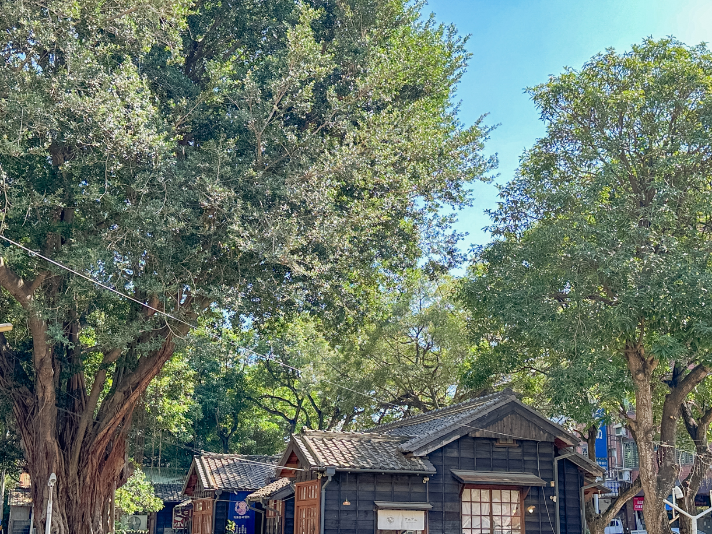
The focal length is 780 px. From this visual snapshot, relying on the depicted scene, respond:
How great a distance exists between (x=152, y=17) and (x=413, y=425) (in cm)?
1348

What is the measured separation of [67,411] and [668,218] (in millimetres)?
16837

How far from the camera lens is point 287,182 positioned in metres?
17.7

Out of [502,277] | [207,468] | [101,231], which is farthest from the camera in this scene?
[207,468]

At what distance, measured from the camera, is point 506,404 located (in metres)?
20.7

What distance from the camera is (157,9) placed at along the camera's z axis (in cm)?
1709

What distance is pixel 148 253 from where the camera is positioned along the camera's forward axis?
17.1 metres

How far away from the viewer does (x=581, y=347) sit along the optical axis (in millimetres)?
18621

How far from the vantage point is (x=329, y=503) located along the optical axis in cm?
1870

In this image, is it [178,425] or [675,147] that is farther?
[178,425]

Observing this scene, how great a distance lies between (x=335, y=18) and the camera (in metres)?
20.7

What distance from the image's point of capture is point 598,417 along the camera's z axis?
2490 centimetres

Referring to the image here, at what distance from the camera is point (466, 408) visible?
71.4 feet

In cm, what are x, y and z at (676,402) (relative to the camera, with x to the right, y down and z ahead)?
(865, 366, 2051)

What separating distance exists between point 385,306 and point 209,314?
35.3 feet

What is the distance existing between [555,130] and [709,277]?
6.24m

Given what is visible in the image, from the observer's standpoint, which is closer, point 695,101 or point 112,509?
point 695,101

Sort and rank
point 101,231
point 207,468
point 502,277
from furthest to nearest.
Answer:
point 207,468 → point 502,277 → point 101,231

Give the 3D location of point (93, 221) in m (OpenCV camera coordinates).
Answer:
(-5.84, -1.00, 17.73)

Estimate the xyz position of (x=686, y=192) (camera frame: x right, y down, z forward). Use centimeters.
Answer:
(823, -185, 1903)

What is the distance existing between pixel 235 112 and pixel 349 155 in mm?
2908

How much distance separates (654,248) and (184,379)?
59.9ft

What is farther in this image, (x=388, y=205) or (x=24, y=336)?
(x=24, y=336)
